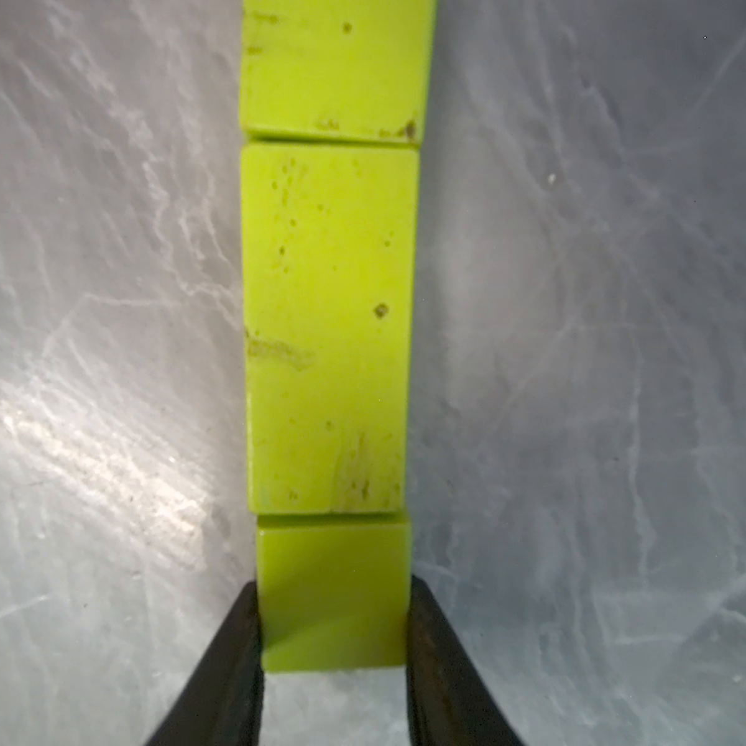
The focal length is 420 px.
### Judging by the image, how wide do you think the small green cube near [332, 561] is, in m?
I'd put it at 0.029 m.

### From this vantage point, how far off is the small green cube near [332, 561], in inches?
That's 3.2 in.

